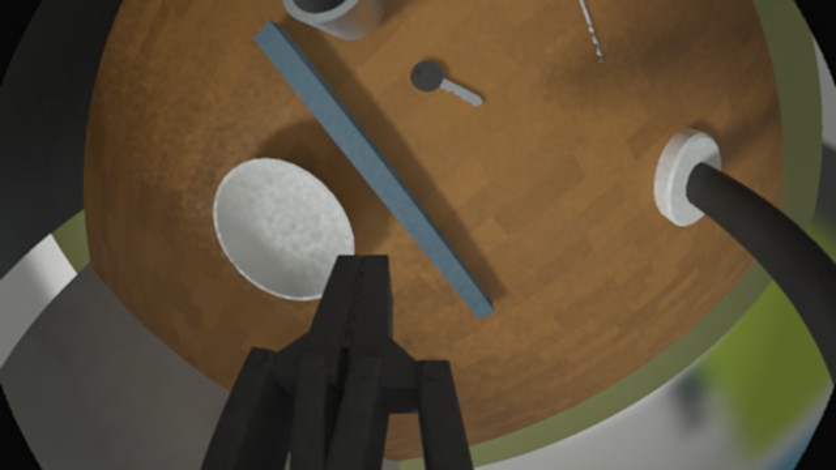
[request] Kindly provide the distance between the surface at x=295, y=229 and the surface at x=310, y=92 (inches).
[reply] 4.2 in
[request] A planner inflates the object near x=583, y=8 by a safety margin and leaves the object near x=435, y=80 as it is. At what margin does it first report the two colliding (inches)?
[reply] 3.7 in
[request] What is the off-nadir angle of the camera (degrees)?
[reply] 30 deg
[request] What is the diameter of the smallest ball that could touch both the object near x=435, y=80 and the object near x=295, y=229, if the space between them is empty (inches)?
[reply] 3.2 in
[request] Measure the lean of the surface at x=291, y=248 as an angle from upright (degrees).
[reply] 89 deg
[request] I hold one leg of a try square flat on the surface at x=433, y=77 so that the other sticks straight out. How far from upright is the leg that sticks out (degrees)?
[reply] 0 deg
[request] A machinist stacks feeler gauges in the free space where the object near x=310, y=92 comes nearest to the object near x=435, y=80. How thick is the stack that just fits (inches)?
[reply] 1.7 in
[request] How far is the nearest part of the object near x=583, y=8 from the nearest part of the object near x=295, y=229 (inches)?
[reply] 7.9 in
